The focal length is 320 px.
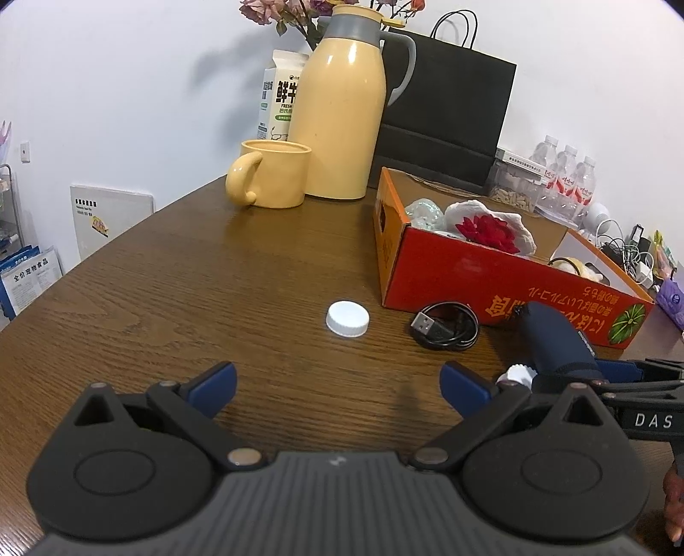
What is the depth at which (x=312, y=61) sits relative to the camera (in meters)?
0.385

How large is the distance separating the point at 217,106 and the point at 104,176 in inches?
18.95

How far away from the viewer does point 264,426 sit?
0.147 m

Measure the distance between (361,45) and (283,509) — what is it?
1.666ft

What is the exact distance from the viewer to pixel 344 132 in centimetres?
42.4

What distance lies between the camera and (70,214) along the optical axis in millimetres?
856

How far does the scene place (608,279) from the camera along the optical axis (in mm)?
320

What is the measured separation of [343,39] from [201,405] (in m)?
0.484

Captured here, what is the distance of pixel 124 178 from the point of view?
30.54 inches

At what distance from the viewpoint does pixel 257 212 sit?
0.382 metres

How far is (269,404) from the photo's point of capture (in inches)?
6.28

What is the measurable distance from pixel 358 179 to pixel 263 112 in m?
0.231

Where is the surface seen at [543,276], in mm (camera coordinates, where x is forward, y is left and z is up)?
(225, -169, 7)

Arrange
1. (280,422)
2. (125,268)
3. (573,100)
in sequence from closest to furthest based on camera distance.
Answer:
(280,422) → (125,268) → (573,100)

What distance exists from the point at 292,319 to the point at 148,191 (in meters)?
0.830

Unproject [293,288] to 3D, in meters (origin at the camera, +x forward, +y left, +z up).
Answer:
(0.257, 0.037, -0.003)

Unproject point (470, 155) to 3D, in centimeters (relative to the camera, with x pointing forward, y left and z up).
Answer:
(53.8, -25.0, 24.6)

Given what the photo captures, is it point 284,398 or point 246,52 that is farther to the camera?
point 246,52

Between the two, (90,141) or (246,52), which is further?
(90,141)

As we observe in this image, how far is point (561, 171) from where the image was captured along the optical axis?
583 millimetres

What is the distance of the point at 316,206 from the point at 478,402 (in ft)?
1.223

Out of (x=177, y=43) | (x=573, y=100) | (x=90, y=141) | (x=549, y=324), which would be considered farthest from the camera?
(x=90, y=141)

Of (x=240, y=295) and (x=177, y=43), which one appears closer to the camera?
(x=240, y=295)
